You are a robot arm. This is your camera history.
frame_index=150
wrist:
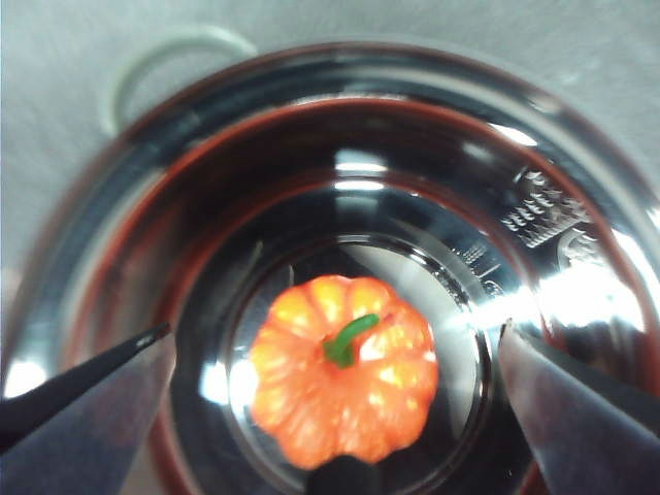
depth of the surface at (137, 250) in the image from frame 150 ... 18 cm.
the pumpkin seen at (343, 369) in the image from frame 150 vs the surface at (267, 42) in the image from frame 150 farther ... The surface at (267, 42) in the image from frame 150.
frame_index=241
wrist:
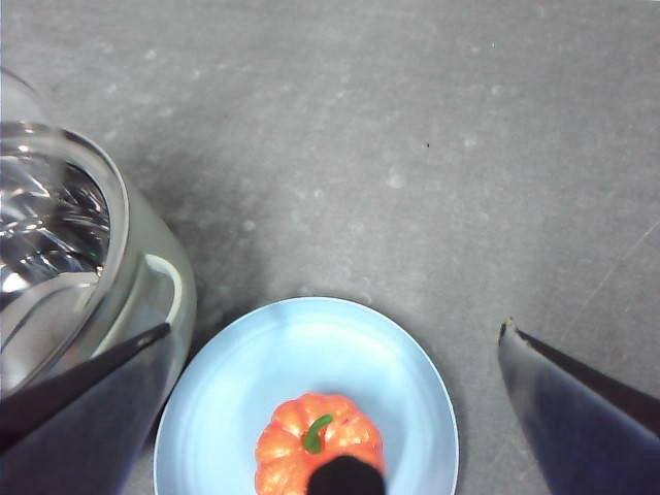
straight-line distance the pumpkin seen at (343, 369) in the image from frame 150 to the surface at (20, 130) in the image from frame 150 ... 29 cm.
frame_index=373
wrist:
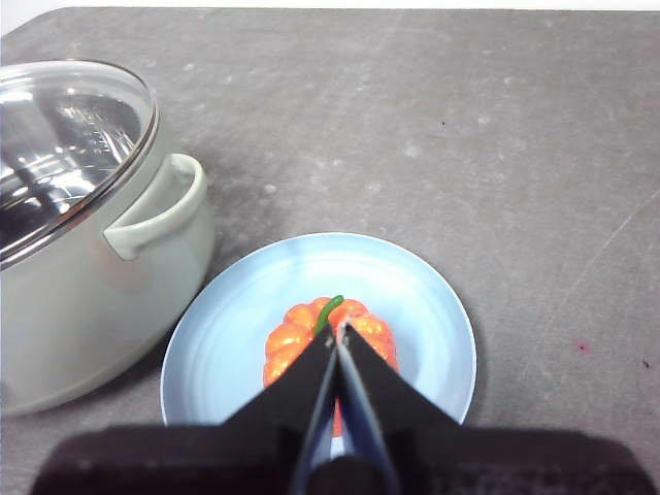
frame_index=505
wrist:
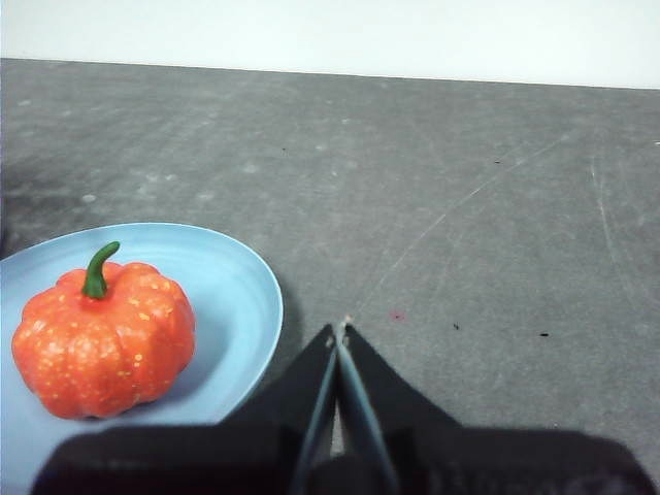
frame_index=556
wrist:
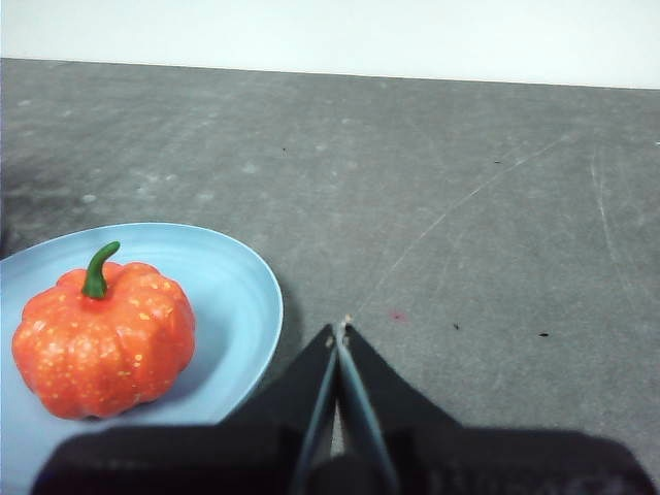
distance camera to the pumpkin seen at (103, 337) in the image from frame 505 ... 21 cm.
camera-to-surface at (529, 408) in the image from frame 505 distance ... 25 cm.
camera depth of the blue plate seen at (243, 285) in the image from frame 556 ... 31 cm.
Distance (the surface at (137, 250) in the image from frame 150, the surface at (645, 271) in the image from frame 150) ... 19 cm.
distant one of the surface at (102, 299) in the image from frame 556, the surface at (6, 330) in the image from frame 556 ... The surface at (6, 330) in the image from frame 556.
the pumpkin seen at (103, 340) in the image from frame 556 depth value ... 21 cm.
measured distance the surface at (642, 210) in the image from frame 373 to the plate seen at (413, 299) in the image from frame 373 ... 21 cm.
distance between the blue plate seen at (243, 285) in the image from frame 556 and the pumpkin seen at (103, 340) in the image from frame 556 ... 11 cm.
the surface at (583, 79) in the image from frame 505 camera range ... 69 cm.
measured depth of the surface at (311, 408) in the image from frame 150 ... 16 cm.
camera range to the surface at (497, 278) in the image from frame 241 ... 38 cm.
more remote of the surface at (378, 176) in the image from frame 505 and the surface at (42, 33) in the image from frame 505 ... The surface at (42, 33) in the image from frame 505.
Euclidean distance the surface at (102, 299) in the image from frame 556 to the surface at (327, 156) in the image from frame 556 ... 31 cm.
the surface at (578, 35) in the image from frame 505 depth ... 66 cm.
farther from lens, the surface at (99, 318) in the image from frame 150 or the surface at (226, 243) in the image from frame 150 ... The surface at (226, 243) in the image from frame 150.
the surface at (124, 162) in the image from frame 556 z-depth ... 47 cm.
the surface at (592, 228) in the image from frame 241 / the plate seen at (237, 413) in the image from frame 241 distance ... 33 cm.
